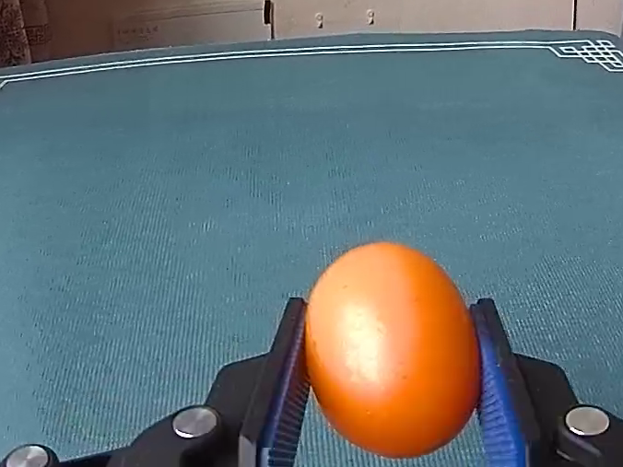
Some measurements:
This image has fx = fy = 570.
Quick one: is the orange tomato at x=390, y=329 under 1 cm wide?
No.
